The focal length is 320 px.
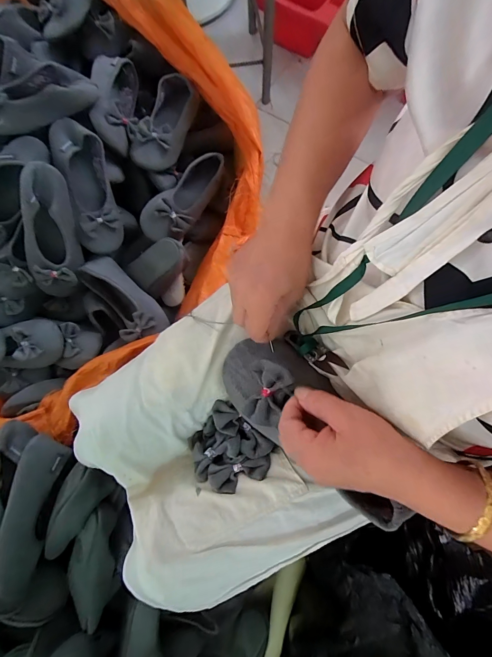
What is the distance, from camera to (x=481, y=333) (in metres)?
0.175

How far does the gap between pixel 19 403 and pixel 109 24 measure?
85.1 cm

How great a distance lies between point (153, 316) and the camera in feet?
2.096

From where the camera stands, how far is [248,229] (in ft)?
2.050

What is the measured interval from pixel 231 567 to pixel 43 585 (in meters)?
0.470

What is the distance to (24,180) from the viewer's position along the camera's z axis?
0.542m

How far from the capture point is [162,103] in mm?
700

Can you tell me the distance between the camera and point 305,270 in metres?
0.321

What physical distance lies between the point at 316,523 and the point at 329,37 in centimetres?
47.6

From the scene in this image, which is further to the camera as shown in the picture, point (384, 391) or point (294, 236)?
point (294, 236)

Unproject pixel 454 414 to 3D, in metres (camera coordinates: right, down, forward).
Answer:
(0.137, 0.057, 0.210)

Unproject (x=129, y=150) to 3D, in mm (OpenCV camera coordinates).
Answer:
(-247, -376, 678)

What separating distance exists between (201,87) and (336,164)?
1.858 feet

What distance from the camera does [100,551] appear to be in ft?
1.737

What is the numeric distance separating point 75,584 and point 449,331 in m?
0.694

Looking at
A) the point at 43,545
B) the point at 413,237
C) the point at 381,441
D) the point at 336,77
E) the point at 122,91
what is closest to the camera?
the point at 413,237

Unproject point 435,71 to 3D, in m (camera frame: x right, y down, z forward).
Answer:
(0.100, -0.136, 0.169)

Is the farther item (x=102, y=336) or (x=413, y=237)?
(x=102, y=336)

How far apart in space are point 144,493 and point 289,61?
127.5cm

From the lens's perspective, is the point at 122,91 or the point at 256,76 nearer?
the point at 122,91

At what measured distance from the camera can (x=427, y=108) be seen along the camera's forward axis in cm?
17.2

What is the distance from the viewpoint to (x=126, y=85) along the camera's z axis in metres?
0.734

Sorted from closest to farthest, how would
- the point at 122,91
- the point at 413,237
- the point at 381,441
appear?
the point at 413,237
the point at 381,441
the point at 122,91
